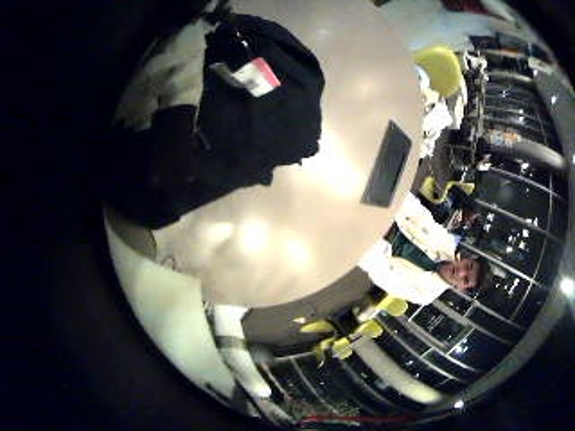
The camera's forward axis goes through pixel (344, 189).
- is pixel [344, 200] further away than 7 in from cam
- yep
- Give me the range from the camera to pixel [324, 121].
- I'd estimate 0.225 m.
